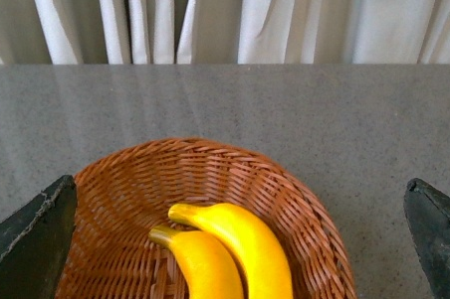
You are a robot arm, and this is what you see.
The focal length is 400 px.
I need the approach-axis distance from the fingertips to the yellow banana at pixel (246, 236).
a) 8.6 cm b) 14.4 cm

b

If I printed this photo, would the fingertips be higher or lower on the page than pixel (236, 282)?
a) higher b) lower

a

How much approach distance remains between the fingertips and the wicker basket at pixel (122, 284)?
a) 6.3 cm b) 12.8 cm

b

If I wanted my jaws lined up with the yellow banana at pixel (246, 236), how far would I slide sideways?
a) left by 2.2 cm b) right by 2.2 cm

b

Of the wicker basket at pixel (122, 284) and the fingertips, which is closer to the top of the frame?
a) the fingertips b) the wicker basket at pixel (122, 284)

a

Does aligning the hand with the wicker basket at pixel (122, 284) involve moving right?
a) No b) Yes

a

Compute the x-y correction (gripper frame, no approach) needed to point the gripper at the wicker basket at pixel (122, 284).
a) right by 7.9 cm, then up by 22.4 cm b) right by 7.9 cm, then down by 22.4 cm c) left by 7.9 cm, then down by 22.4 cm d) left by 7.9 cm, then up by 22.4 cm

c

